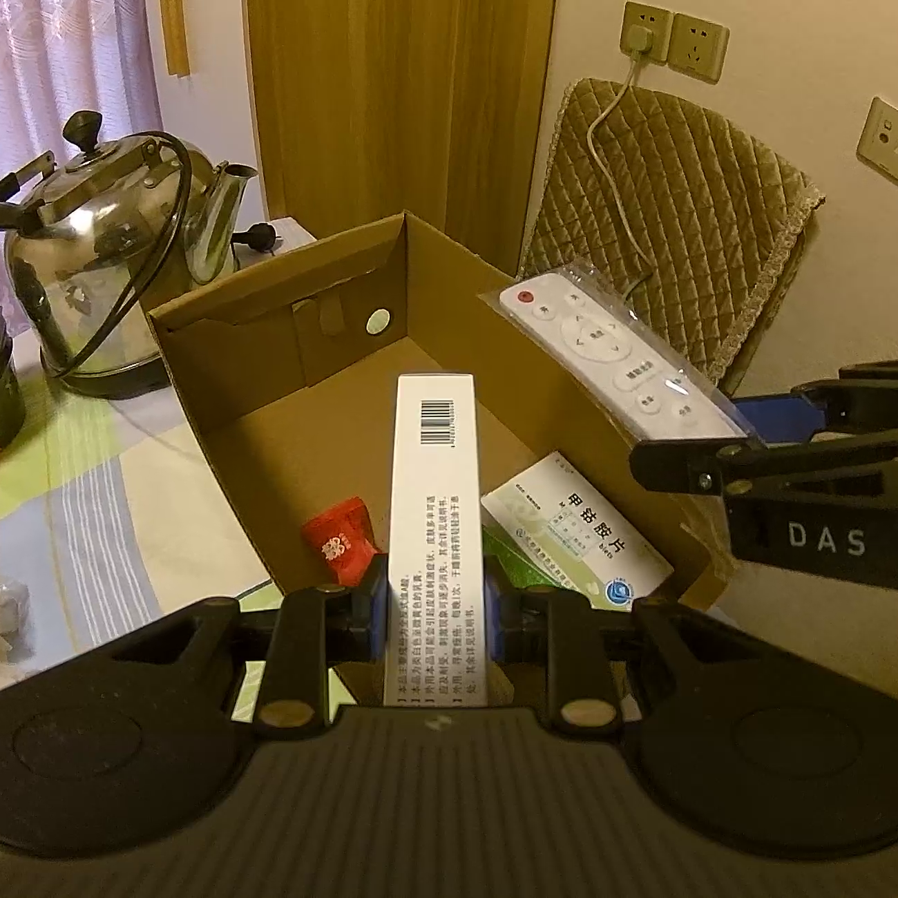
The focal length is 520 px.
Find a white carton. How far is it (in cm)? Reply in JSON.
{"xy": [434, 566], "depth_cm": 13.4}
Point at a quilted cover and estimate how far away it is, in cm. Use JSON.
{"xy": [715, 204], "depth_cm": 54.5}
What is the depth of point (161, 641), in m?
0.078
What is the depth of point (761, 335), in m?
0.632
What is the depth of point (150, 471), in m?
0.369
